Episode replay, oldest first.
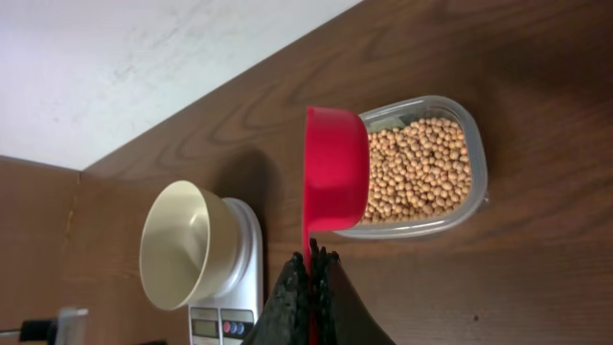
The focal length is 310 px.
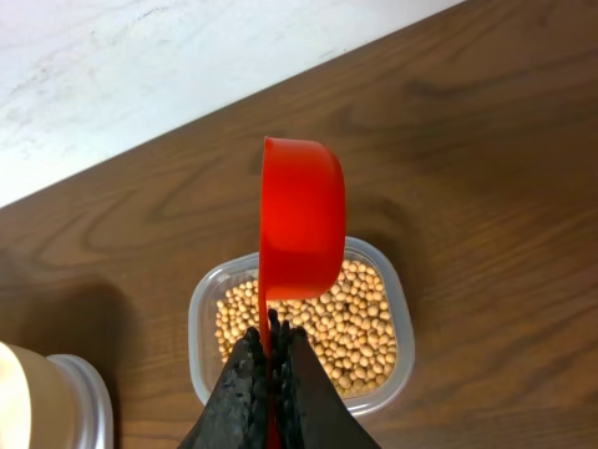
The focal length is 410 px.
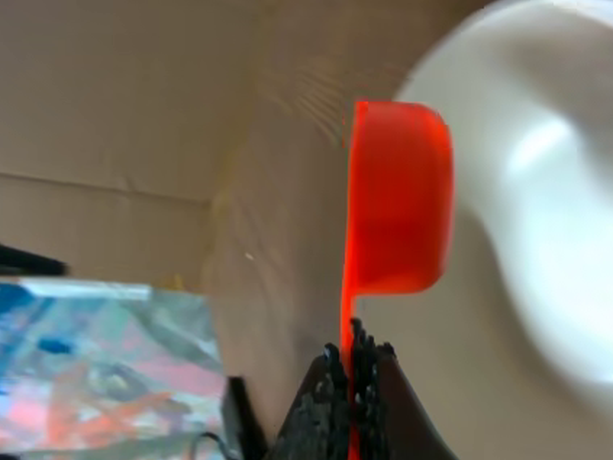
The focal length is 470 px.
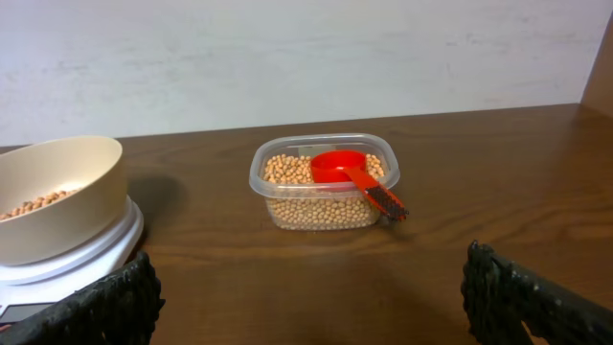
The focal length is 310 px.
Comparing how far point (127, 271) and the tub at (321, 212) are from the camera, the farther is the tub at (321, 212).
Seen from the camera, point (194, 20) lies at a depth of 51.9 centimetres.
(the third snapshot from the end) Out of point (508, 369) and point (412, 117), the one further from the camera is point (412, 117).
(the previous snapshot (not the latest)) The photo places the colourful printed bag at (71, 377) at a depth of 105.3 centimetres.
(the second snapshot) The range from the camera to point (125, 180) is 48.8 centimetres.
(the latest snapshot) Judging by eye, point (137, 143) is 59.5 centimetres from the camera.
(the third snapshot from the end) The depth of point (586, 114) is 33.3 centimetres.
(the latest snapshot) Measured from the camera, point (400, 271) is 29.8 centimetres away.
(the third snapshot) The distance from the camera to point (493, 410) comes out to 18.8 centimetres.
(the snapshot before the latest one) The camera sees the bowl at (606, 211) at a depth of 17.6 centimetres.
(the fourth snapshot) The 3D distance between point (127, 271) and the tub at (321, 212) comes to 25.2 centimetres.
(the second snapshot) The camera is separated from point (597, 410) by 27.2 centimetres.
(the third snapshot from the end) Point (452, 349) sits 31.0 centimetres from the camera.
